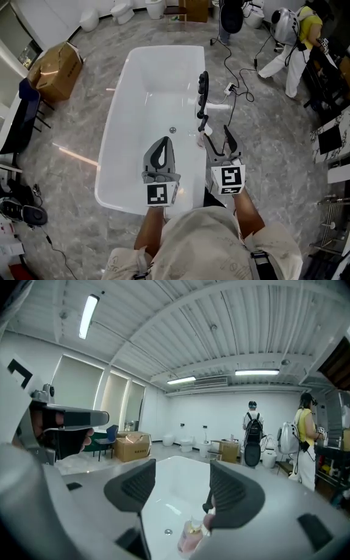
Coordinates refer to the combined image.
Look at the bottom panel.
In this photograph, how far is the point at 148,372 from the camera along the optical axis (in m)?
3.481

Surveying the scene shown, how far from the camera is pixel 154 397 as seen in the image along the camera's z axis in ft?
14.825

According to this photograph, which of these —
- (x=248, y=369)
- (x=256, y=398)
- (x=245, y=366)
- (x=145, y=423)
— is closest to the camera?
(x=248, y=369)

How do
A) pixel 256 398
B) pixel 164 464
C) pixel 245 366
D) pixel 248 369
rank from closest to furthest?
pixel 164 464 < pixel 248 369 < pixel 245 366 < pixel 256 398

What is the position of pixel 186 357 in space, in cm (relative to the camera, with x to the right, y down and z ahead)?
(30.8, -182.2, 235.7)

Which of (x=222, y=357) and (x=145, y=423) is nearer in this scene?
(x=222, y=357)

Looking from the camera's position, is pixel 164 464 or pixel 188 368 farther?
pixel 188 368

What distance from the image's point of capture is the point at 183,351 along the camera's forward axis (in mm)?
2124

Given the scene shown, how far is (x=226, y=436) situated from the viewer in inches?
129.16

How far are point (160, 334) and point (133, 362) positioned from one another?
5.397ft

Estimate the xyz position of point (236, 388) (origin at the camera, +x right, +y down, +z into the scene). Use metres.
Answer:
(2.249, -1.142, 2.868)

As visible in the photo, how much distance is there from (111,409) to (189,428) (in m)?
3.446

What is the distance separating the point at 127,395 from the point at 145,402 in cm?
93.9

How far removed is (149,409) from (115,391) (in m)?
1.721

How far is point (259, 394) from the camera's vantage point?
259.9cm

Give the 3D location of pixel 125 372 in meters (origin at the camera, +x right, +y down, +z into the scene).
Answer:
(-2.013, -1.848, 3.220)

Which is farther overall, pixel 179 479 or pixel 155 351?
pixel 155 351

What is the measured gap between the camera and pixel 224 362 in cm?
197.2

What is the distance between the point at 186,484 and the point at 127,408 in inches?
140.33

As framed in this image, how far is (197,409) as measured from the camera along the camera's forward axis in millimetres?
4195

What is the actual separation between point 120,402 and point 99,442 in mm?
2054

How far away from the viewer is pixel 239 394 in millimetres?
3088

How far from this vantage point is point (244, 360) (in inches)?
65.19
